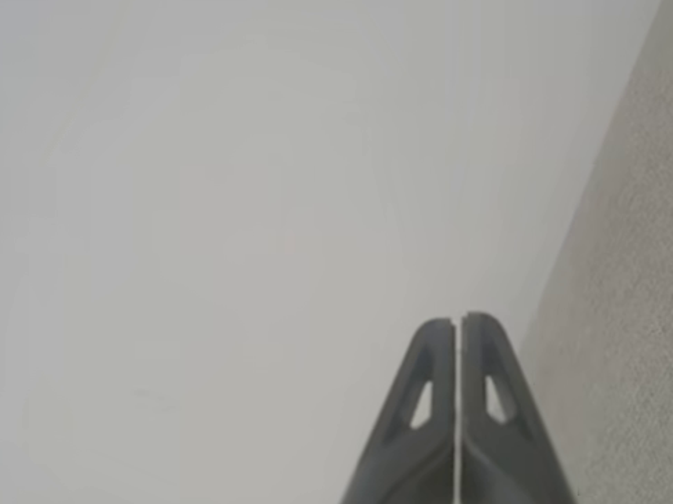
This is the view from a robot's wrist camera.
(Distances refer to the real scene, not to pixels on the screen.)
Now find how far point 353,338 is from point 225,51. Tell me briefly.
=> The distance of point 225,51 from point 353,338 is about 27.6 centimetres.
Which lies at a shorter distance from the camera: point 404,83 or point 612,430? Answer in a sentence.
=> Point 404,83 and point 612,430 differ in depth, and the closer of them is point 612,430.
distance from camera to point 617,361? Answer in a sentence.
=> Relative to the camera, point 617,361 sits at a depth of 29.4 centimetres.
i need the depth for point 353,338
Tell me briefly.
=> Point 353,338 appears at a camera distance of 63.0 centimetres.
